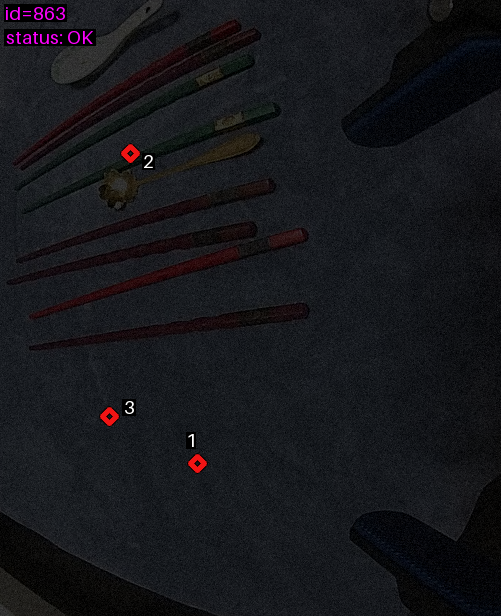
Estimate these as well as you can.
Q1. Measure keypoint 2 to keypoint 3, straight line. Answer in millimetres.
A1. 188 millimeters

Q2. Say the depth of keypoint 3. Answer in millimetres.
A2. 305 millimeters

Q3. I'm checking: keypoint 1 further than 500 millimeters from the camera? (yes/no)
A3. No

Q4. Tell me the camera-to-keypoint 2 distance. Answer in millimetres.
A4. 287 millimeters

